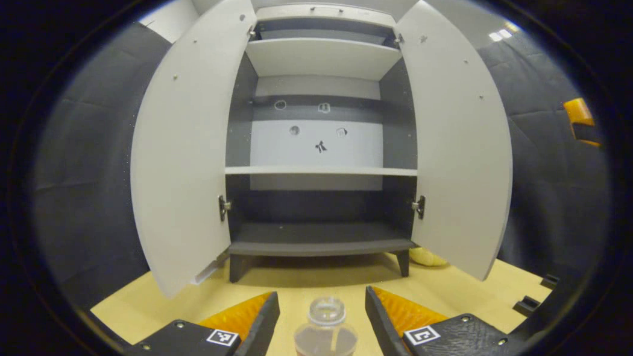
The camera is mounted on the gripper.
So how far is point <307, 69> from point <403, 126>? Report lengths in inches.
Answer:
I get 17.9 inches.
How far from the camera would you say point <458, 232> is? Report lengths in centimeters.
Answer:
Around 28.3 centimeters.
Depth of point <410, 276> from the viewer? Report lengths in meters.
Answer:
0.446 meters or so.
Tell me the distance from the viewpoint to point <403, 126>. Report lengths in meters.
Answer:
Depth: 0.567 meters.
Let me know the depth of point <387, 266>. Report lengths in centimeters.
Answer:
About 52.2 centimeters from the camera.
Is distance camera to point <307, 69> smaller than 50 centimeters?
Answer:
no
